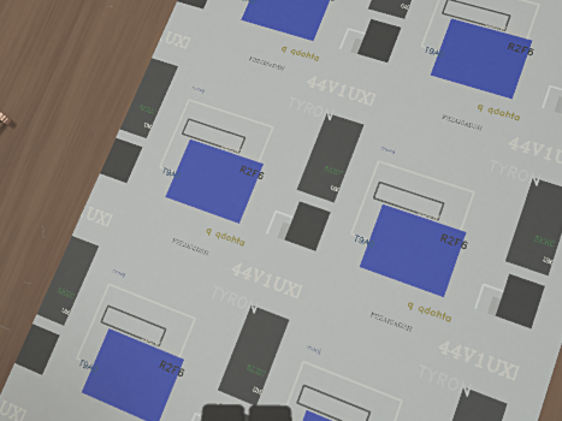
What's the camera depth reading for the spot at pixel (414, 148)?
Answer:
319 millimeters.
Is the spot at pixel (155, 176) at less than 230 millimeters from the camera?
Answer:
No.
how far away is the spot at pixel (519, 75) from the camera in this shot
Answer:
322 millimeters.
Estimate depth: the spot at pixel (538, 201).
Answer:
307 millimeters.
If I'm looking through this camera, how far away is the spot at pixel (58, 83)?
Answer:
348 millimeters.
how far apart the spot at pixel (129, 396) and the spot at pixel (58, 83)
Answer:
152 millimeters.
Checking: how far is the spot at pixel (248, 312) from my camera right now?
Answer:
310 millimeters.
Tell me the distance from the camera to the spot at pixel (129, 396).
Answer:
307 millimeters.
